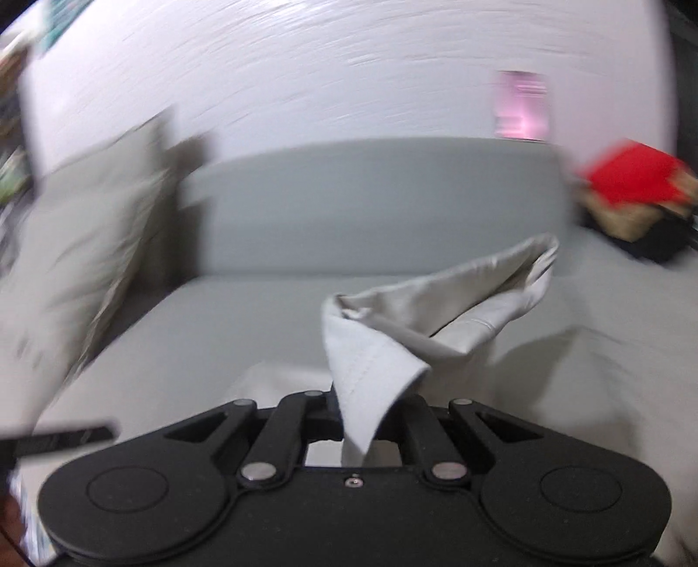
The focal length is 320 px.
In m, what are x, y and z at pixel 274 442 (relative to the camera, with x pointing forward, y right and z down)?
(0.067, -0.018, 0.032)

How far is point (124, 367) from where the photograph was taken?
435mm

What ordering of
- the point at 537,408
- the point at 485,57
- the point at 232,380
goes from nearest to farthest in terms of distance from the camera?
the point at 537,408, the point at 232,380, the point at 485,57

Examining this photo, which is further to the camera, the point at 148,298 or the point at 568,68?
the point at 148,298

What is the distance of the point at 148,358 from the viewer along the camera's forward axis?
452 millimetres

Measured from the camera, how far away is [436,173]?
0.543m

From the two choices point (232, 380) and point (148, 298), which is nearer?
point (232, 380)

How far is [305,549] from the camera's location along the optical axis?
0.037 meters

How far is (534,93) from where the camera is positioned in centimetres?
49.1

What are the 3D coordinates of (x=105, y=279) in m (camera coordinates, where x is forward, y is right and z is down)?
(0.537, -0.526, -0.043)

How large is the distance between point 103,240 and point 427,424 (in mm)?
742

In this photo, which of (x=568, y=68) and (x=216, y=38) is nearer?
(x=568, y=68)

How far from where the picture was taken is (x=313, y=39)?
0.543 m

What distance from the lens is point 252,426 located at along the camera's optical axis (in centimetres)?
8.2

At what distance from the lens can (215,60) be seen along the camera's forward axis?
23.79 inches

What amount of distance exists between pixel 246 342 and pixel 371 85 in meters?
0.573

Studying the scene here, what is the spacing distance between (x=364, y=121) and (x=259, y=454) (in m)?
0.712

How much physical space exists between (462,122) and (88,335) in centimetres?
89.3

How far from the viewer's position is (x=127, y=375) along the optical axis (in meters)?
0.418

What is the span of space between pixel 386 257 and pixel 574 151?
487mm

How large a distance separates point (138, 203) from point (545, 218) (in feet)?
2.728

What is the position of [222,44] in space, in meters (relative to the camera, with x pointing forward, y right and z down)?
(0.576, -0.332, -0.648)

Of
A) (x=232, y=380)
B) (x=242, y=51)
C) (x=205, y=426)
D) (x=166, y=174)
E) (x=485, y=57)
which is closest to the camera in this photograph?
(x=205, y=426)
